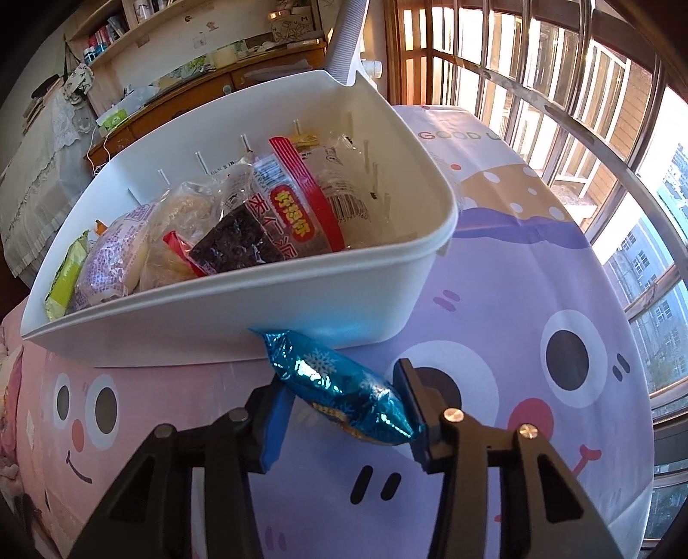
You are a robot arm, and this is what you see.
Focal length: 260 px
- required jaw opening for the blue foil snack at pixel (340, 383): 2.3 centimeters
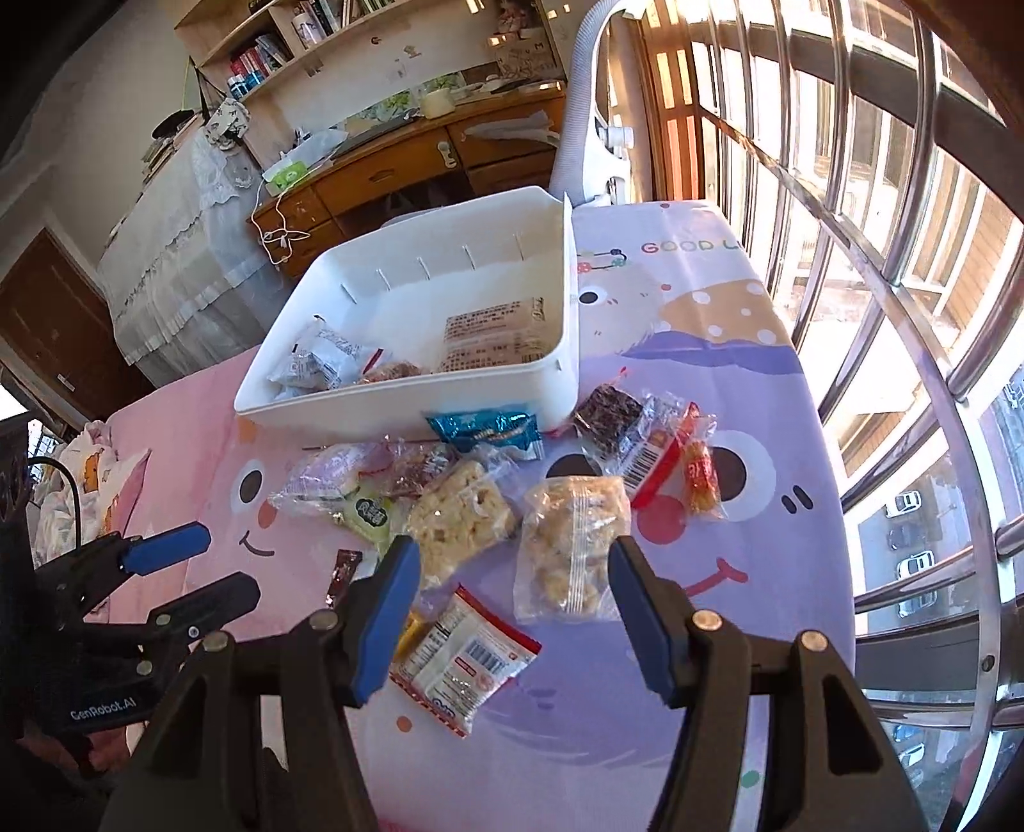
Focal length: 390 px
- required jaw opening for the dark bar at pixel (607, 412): 3.8 centimeters
